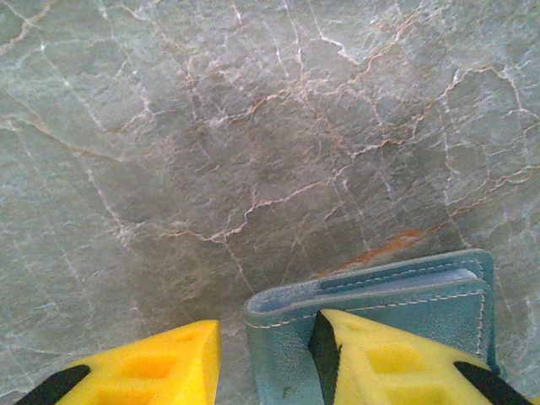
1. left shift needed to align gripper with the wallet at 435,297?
No
